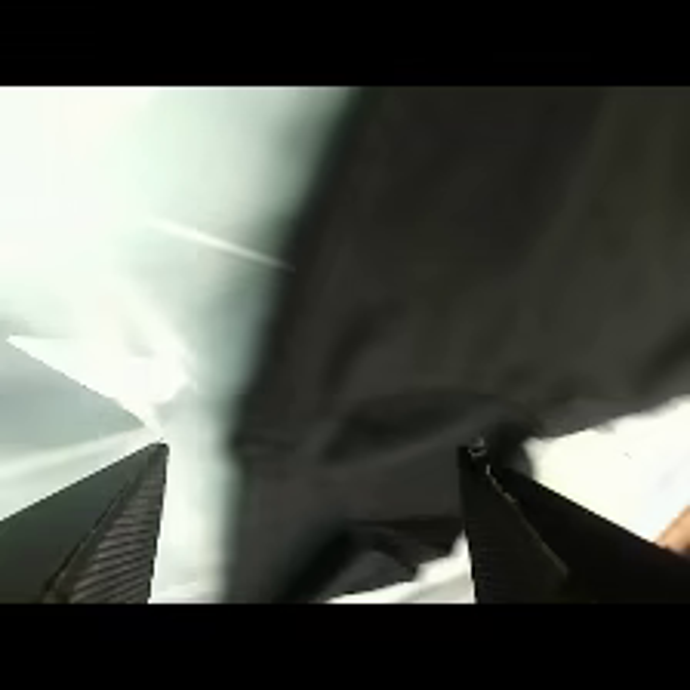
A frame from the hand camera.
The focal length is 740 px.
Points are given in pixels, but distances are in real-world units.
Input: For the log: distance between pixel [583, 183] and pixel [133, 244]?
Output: 164 millimeters
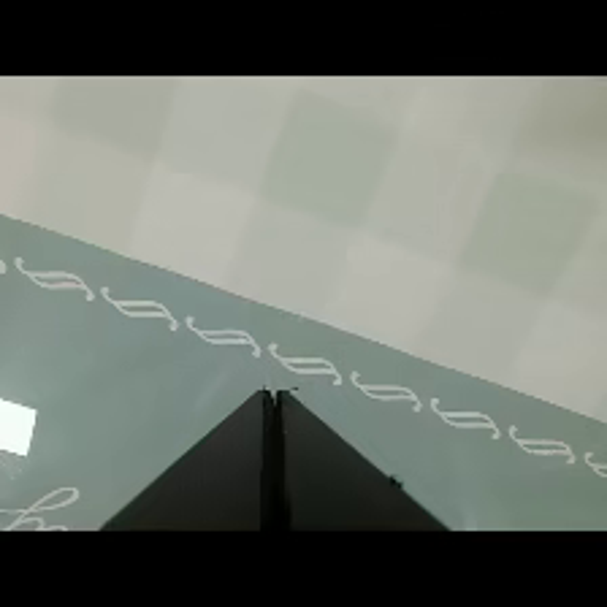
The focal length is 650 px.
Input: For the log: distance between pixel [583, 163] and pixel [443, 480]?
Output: 140 millimeters
